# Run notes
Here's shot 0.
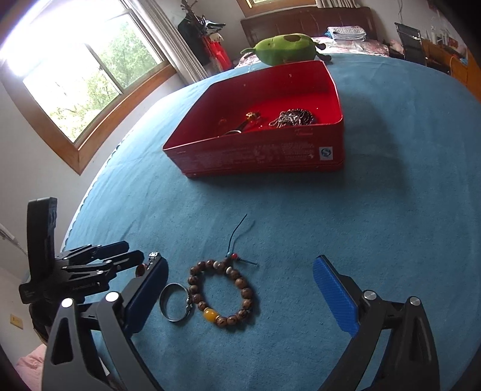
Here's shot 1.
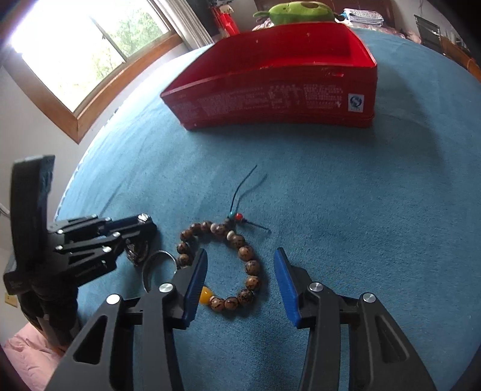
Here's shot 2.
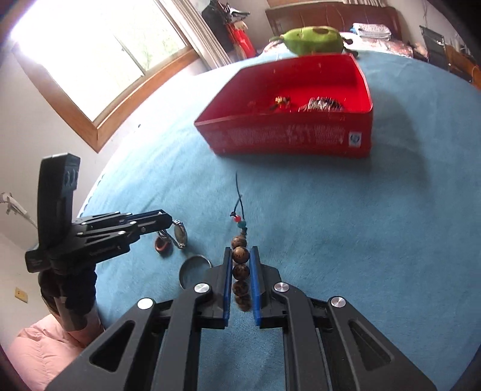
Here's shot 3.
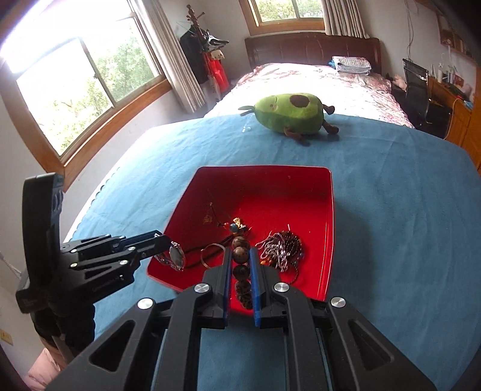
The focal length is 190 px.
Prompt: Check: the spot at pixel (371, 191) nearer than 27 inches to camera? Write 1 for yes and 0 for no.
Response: 1

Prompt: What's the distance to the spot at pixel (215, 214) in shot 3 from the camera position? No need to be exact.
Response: About 14 inches.

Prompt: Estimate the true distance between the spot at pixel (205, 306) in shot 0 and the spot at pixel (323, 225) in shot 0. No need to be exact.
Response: About 6 inches.

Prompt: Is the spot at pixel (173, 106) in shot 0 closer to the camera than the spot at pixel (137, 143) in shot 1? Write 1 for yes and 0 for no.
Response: 0

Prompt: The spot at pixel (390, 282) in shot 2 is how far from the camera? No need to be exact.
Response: About 4 inches.

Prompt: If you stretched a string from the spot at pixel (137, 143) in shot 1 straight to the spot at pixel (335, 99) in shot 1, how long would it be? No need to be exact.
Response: About 13 inches.

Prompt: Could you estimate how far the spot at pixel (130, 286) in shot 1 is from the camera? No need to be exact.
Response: About 6 inches.

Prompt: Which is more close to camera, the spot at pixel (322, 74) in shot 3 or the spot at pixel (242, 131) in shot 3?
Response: The spot at pixel (242, 131) in shot 3.

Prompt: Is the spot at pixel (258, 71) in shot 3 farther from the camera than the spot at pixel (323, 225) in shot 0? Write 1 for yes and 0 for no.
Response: 1

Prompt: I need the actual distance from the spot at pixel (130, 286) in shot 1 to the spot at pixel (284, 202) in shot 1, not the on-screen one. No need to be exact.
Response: About 7 inches.

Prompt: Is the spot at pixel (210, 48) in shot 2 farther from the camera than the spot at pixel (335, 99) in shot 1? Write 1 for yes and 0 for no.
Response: 1

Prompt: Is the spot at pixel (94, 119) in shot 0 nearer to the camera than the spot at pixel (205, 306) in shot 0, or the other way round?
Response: The spot at pixel (205, 306) in shot 0.

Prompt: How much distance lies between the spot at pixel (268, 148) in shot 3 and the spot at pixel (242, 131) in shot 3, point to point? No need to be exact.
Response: About 5 inches.

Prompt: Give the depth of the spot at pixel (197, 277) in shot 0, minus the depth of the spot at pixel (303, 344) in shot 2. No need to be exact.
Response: 6 inches.

